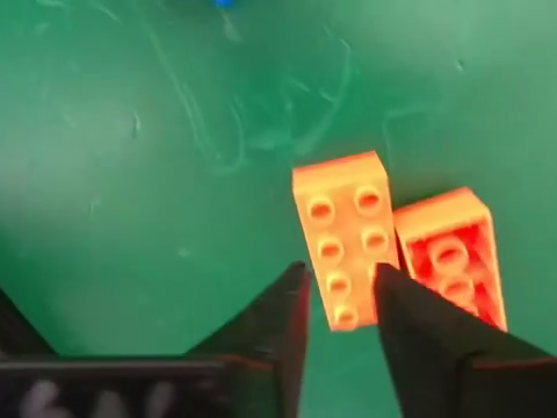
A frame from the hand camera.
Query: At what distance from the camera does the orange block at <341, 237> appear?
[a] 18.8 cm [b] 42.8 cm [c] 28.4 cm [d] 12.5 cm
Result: [d] 12.5 cm
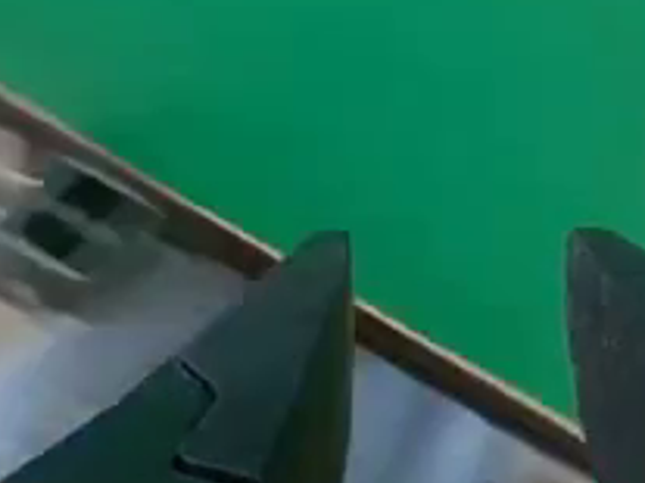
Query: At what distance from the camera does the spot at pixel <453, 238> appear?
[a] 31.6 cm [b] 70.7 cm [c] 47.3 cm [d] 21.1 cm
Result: [a] 31.6 cm
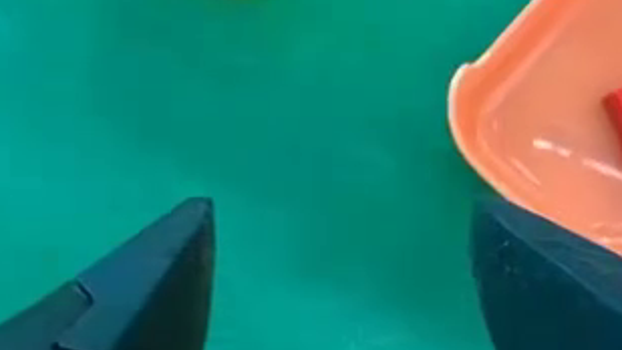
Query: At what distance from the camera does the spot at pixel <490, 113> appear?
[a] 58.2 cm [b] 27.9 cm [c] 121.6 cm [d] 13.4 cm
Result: [b] 27.9 cm
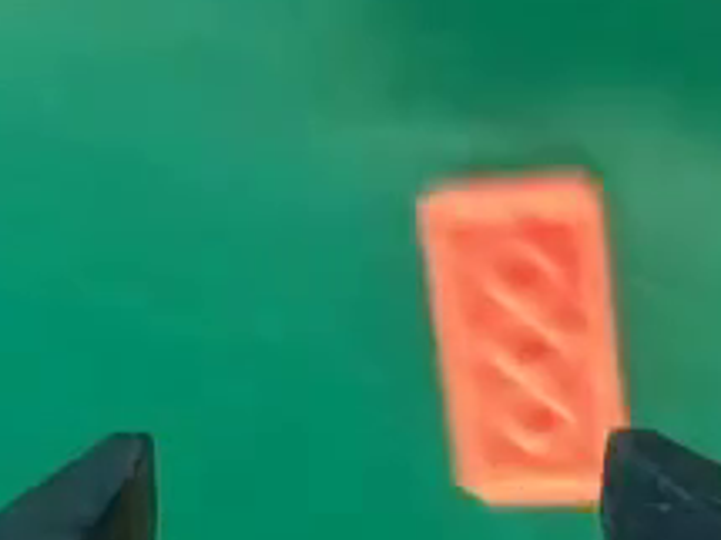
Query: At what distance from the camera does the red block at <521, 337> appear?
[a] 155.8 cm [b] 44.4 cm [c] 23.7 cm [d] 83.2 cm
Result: [c] 23.7 cm
